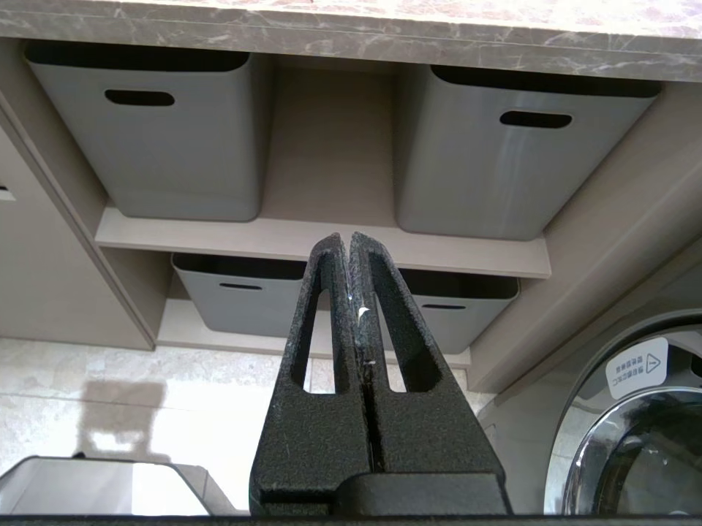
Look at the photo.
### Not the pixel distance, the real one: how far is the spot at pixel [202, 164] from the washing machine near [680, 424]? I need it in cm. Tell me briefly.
Straight-line distance, the spot at pixel [202, 164] to the washing machine near [680, 424]: 64.2 cm.

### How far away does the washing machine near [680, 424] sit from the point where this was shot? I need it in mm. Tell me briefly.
From the viewpoint of this photo, the washing machine near [680, 424] is 543 mm away.

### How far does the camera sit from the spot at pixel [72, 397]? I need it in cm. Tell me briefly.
Measured from the camera, the spot at pixel [72, 397] is 100.7 cm away.

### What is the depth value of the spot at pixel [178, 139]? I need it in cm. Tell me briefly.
Along the camera's viewing axis, the spot at pixel [178, 139] is 57.9 cm out.

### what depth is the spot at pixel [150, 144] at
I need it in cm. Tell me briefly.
The camera is separated from the spot at pixel [150, 144] by 58.3 cm.

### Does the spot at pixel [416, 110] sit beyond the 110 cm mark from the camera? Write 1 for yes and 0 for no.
0

